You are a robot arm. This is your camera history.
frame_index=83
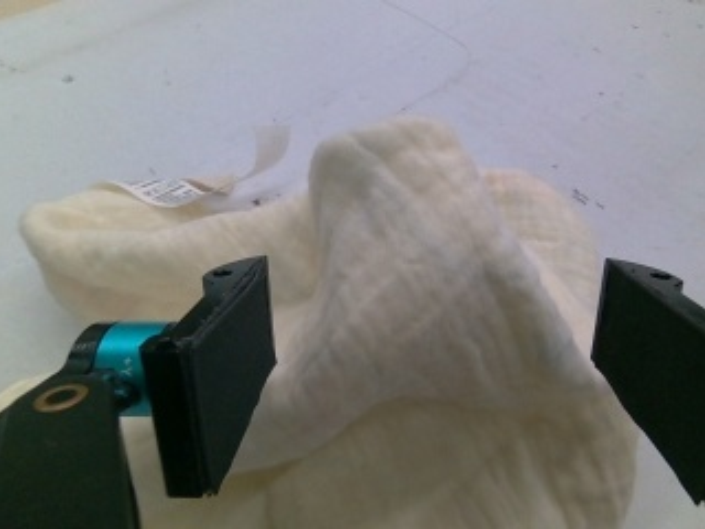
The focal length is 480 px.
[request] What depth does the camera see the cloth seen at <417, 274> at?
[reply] 0.090 m
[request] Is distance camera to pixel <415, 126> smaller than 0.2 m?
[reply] Yes
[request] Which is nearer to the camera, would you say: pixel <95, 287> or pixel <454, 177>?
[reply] Pixel <454, 177>
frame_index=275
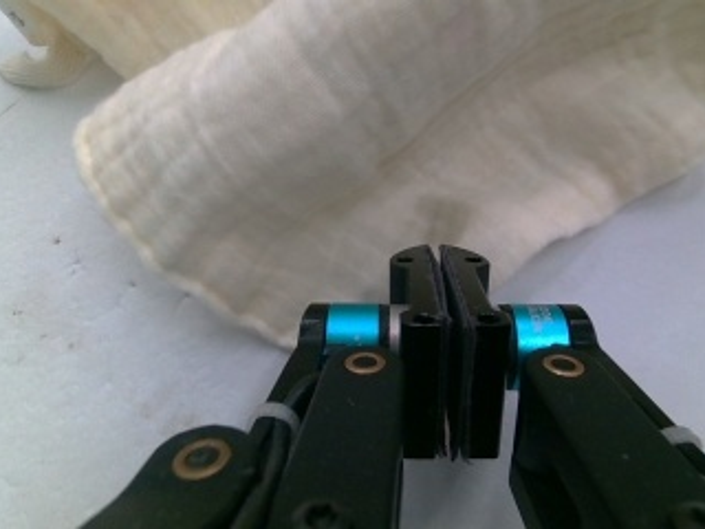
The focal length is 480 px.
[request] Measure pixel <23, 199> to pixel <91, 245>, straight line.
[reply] 0.027 m
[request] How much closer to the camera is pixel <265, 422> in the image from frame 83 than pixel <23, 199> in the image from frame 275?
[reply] 0.030 m
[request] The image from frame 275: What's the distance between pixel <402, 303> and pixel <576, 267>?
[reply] 0.053 m
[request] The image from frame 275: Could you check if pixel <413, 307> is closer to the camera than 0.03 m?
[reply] No
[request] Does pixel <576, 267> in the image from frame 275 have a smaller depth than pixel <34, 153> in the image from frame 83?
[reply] Yes
